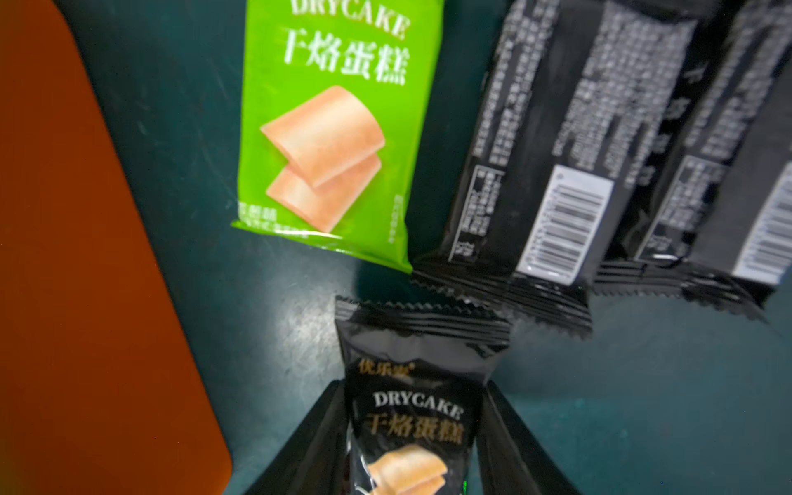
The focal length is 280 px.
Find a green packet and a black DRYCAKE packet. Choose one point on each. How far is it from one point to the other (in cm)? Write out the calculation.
Green packet: at (339, 59), depth ≈ 6.4 cm
Black DRYCAKE packet: at (587, 60), depth ≈ 6.1 cm
Offset in the image plane ≈ 5.5 cm
Depth offset = 6.4 - 6.1 = 0.3 cm
Straight-line distance = √(offset in the image plane² + depth offset²) = √(5.5² + 0.3²) = 5.5 cm
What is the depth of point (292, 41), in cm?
6.4
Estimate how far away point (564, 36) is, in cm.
6.1
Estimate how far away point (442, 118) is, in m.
0.08
